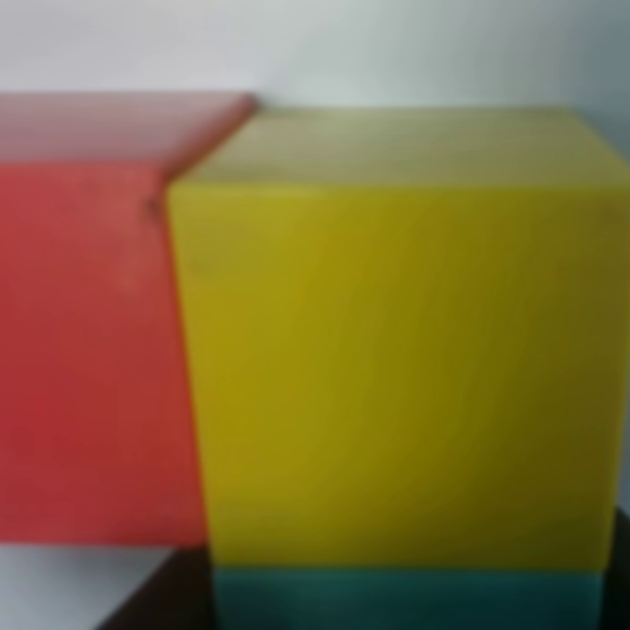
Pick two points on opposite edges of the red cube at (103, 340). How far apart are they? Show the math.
Actual size ≈ 5.5 cm
Edge pixels: (103, 95), (103, 545)
Size in the image = 545 − 95 = 450 px
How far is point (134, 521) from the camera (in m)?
0.090
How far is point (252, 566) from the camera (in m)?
0.091
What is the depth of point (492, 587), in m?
0.090
